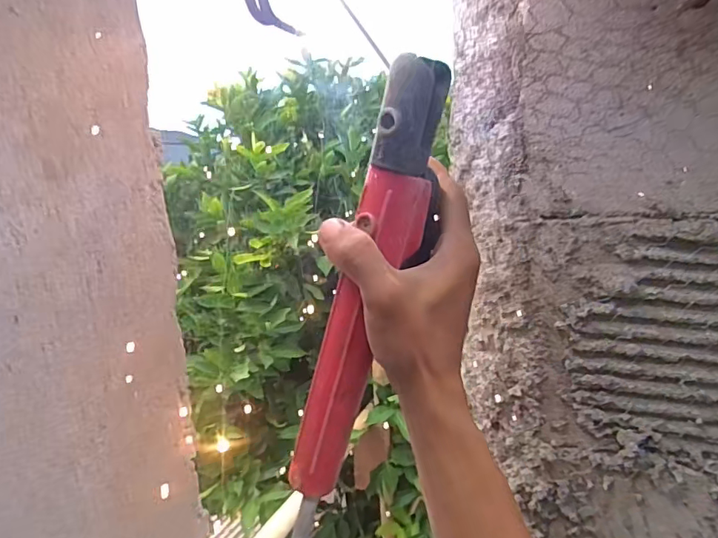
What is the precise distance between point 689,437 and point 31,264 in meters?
0.492

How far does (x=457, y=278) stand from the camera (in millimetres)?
299

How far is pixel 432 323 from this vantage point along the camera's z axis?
0.287 meters

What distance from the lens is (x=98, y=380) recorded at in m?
0.374

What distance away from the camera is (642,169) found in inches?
14.39

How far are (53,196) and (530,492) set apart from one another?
1.432 ft

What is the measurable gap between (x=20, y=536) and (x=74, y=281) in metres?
0.154

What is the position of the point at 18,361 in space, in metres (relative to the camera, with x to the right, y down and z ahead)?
(-0.198, 0.054, 0.320)

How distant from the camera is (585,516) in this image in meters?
0.434

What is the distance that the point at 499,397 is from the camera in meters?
0.452

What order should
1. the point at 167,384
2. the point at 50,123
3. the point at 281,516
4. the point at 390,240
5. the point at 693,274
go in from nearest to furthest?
1. the point at 390,240
2. the point at 50,123
3. the point at 693,274
4. the point at 167,384
5. the point at 281,516

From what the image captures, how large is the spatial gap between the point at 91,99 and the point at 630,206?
0.397 metres

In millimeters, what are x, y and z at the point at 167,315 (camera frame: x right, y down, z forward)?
(-156, 38, 437)

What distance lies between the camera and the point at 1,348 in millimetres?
310

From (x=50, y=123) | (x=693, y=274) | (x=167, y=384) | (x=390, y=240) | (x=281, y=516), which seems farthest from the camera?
(x=281, y=516)

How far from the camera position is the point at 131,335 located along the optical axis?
0.402 m

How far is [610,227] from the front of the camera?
0.381 meters

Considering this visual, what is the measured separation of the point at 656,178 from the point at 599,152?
0.047m

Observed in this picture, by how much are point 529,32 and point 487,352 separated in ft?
0.897

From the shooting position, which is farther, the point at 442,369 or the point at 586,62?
the point at 586,62

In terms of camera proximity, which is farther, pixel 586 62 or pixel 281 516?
pixel 281 516

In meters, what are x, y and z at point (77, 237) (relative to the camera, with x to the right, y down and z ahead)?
(-0.183, -0.021, 0.353)
